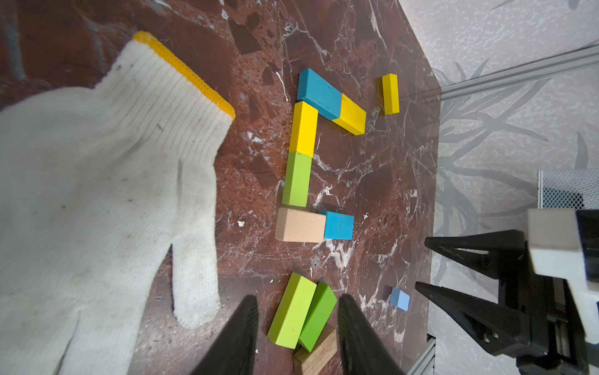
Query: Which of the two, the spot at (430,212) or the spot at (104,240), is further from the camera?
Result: The spot at (430,212) is the more distant one.
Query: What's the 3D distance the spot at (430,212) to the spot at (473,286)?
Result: My estimate is 23.4 centimeters.
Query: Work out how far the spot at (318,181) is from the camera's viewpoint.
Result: About 25.3 centimeters from the camera.
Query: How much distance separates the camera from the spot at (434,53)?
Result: I'd say 57.3 centimeters.
